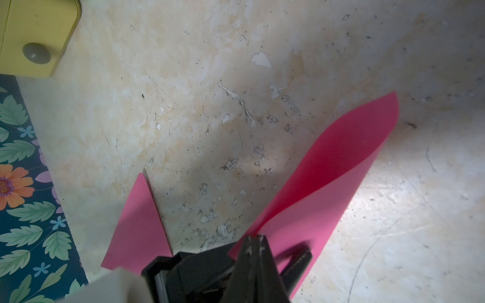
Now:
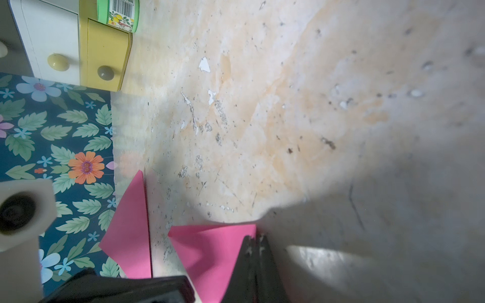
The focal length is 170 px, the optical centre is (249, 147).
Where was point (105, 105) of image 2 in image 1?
[10, 97]
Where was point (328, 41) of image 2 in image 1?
[412, 57]
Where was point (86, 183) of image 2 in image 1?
[9, 208]
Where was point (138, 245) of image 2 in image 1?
[156, 250]
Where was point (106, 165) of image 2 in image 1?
[35, 178]
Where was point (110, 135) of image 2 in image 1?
[30, 139]
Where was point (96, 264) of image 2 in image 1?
[55, 298]
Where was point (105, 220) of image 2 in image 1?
[54, 245]
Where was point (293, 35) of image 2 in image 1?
[380, 48]
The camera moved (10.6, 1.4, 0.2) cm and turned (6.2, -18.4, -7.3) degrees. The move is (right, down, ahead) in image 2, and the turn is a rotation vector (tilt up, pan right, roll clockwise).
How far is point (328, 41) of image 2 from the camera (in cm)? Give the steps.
Match in image 1: (412, 57)
Lens distortion: small, but non-square pixels can throw off triangulation
Estimated depth ≈ 7.2 cm
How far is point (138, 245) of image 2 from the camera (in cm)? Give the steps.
Match in image 1: (156, 250)
Lens distortion: small, but non-square pixels can throw off triangulation
Estimated depth ≈ 27.7 cm
